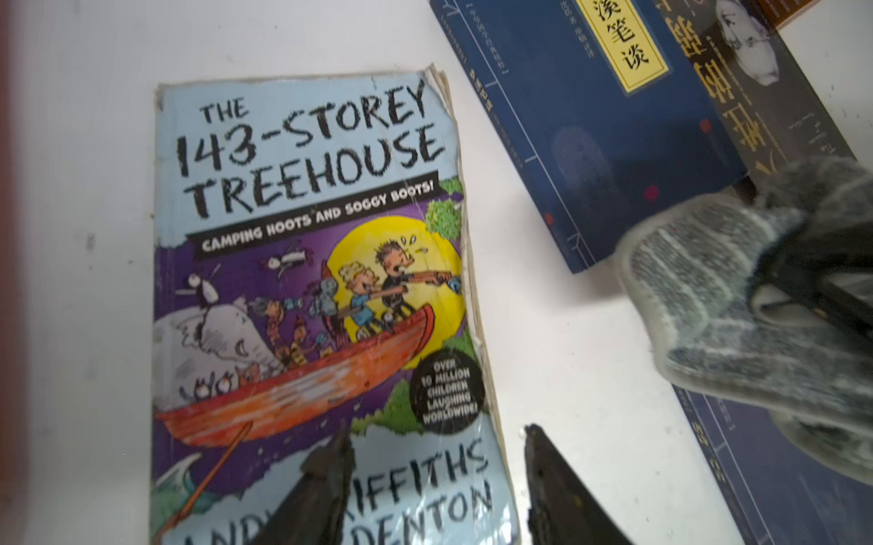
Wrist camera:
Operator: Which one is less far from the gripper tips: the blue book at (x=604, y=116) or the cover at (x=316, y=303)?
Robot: cover
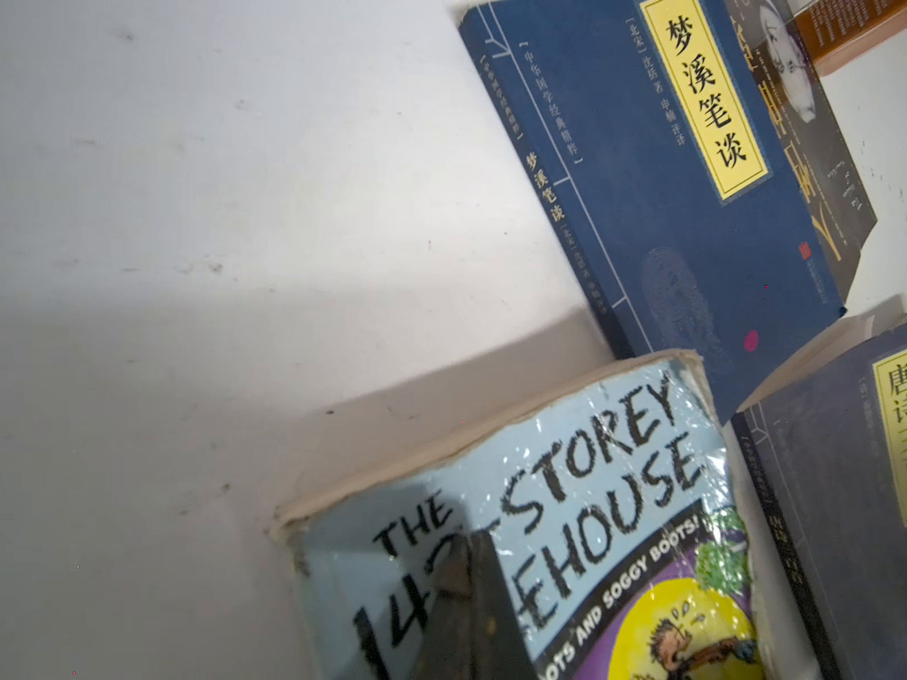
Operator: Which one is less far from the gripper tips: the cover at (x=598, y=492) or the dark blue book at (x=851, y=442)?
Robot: cover
